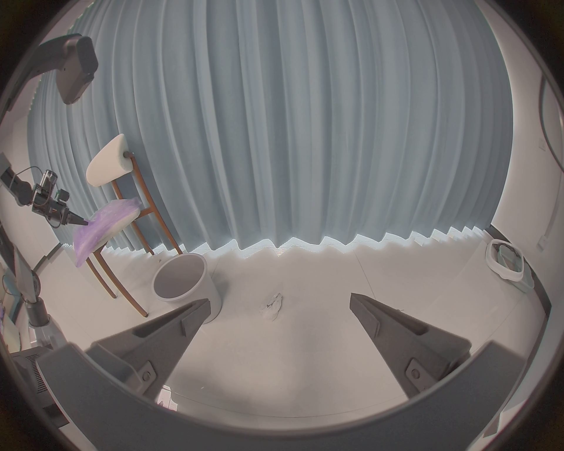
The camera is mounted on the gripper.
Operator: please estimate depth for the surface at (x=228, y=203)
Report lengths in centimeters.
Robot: The z-distance from the camera to the surface at (x=228, y=203) is 75.8 cm.
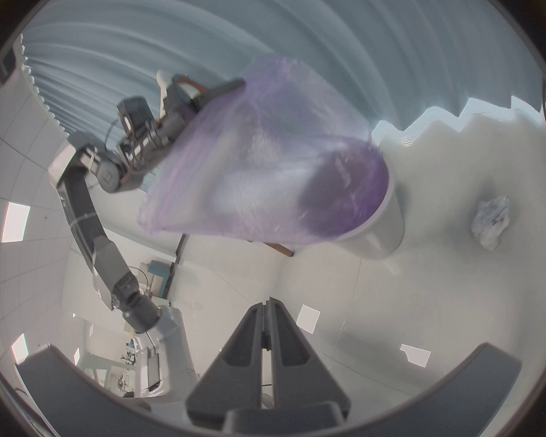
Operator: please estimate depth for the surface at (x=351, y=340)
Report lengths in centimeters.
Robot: The z-distance from the camera to the surface at (x=351, y=340) is 28.4 cm.
